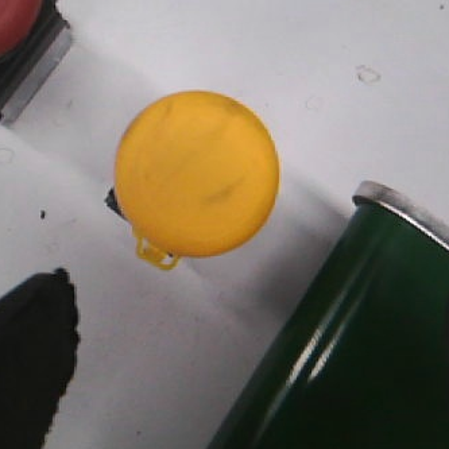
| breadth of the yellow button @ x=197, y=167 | 38 mm |
